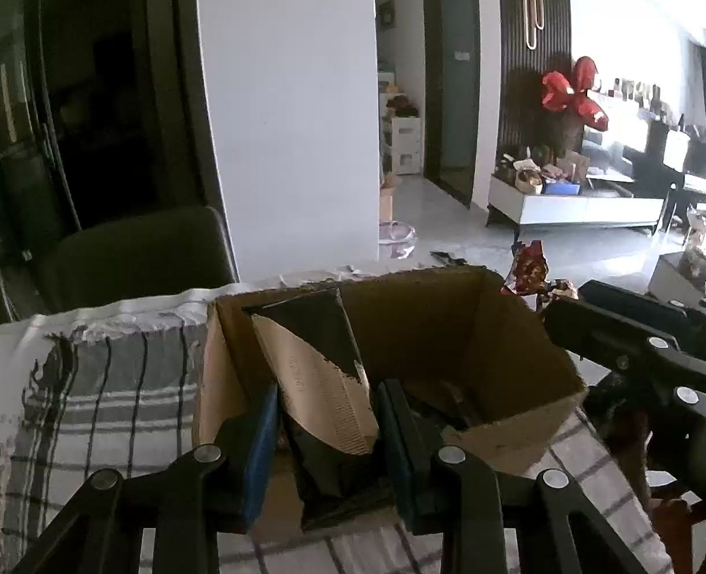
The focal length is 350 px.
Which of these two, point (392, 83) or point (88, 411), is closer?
point (88, 411)

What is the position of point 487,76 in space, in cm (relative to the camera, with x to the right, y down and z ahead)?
(94.9, -144.7, 199.9)

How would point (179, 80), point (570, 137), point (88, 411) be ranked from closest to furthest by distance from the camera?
point (88, 411), point (179, 80), point (570, 137)

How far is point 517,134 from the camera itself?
6.905ft

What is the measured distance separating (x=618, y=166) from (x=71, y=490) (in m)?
3.596

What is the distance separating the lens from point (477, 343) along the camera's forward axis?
31.7cm

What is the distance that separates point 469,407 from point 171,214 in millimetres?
555

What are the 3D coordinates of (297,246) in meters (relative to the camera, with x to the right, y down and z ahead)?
(-0.220, -0.161, 1.393)

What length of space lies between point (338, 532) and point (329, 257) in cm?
126.9

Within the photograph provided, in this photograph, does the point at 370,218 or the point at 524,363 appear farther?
the point at 370,218

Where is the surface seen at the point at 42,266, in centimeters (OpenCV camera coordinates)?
(-146.4, -11.6, 119.4)

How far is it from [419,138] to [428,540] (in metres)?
3.490

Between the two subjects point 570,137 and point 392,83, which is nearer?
point 570,137

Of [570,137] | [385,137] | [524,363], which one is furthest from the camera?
[385,137]

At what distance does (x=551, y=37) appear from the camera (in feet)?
5.545

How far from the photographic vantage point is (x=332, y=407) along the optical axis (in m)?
0.106

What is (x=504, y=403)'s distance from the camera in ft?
0.897

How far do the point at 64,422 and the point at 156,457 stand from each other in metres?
0.155

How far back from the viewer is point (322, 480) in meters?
0.095

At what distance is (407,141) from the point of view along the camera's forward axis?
10.625 ft

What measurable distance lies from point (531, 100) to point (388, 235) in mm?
1497

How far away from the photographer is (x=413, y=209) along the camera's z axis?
268.6 cm

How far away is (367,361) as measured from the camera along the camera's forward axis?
1.046 feet
